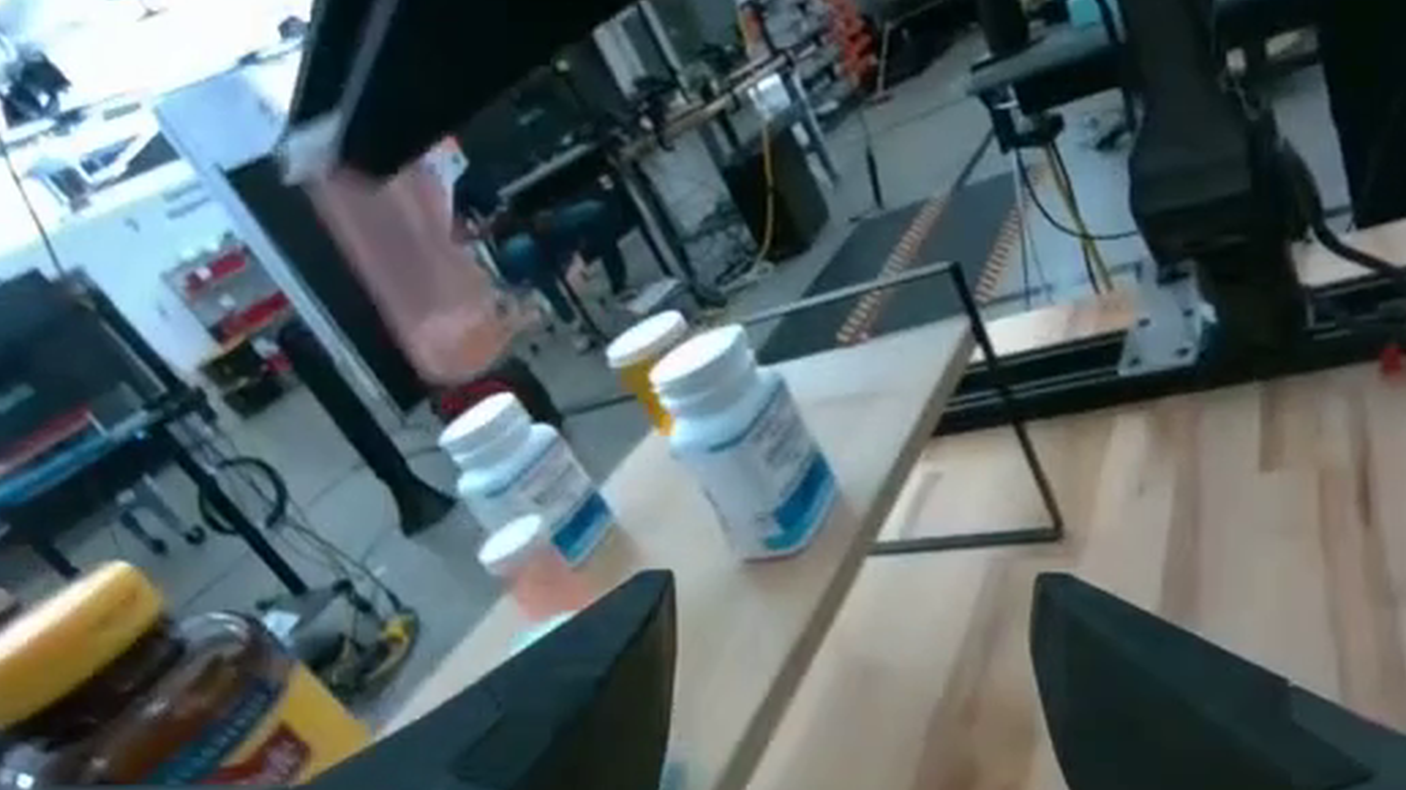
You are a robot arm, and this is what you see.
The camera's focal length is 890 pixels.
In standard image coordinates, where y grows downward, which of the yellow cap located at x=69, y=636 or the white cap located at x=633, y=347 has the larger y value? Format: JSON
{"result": "the yellow cap"}
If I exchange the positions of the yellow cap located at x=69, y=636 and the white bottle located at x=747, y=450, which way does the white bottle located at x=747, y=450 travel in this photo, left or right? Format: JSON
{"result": "left"}
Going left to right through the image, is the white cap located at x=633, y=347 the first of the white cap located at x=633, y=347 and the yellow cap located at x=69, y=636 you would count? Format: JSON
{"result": "no"}
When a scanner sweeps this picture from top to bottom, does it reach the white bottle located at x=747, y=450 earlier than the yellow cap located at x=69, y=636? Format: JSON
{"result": "yes"}
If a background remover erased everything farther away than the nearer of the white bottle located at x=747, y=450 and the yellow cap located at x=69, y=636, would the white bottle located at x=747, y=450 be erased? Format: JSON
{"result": "yes"}
